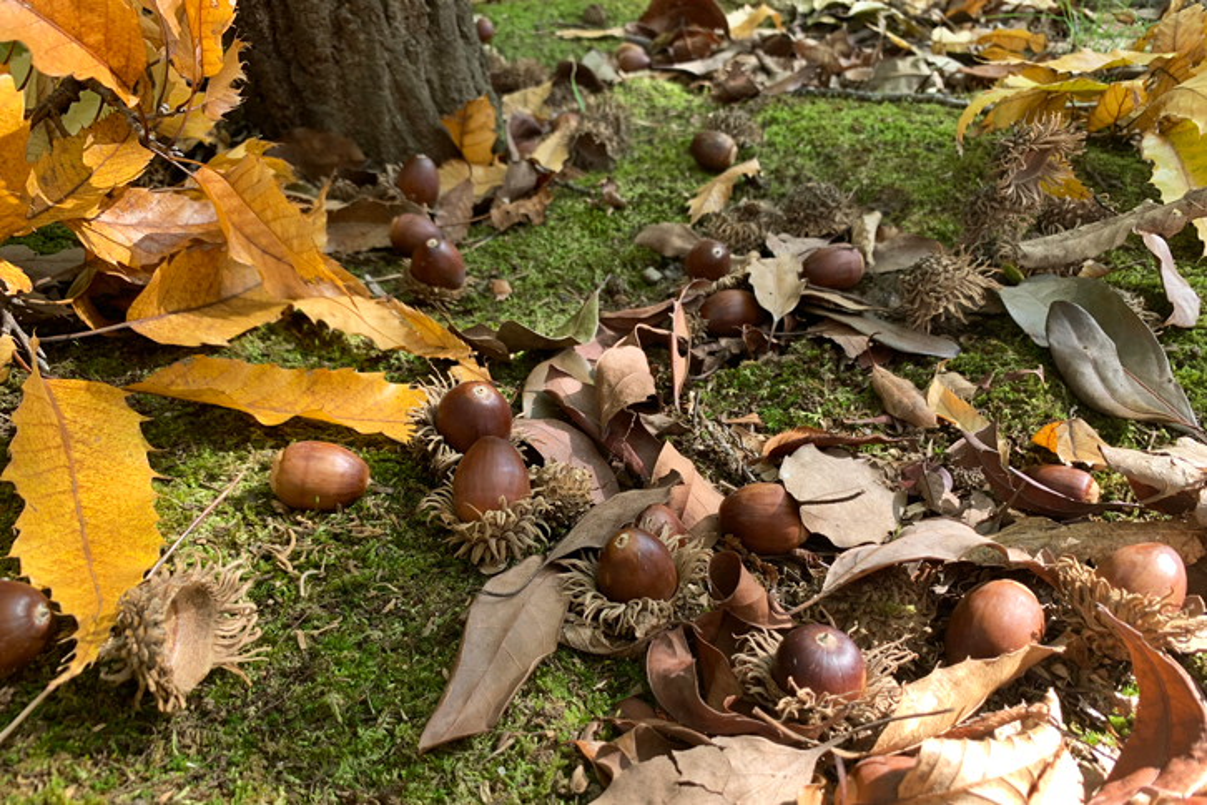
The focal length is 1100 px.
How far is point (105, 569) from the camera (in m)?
0.216
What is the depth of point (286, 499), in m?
0.255
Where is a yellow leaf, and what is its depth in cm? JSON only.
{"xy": [291, 393], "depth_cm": 26.2}
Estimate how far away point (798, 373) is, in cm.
31.1
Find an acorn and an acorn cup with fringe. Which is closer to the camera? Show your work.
Acorn: pixel (318, 476), depth ≈ 25.3 cm
Acorn cup with fringe: pixel (183, 629), depth ≈ 21.8 cm
Compare the depths: 21.8 < 25.3
Answer: acorn cup with fringe
